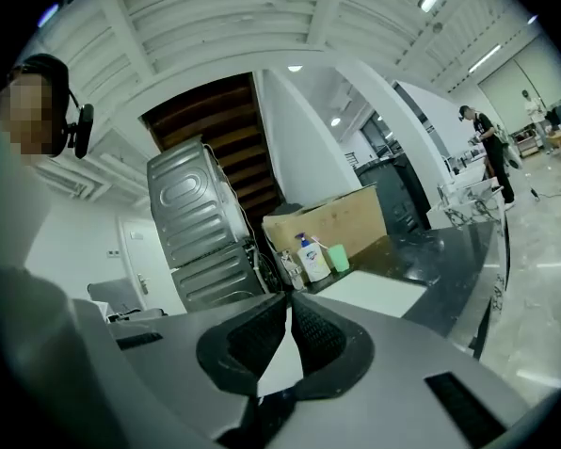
Measured from the camera, the point at x=233, y=112 is 1.40 metres away.
Comparing the point at x=355, y=140 with the point at x=272, y=152, the object at greater depth is the point at x=355, y=140.
Seen from the camera, the point at x=310, y=152 lies at a depth of 1.16 metres.
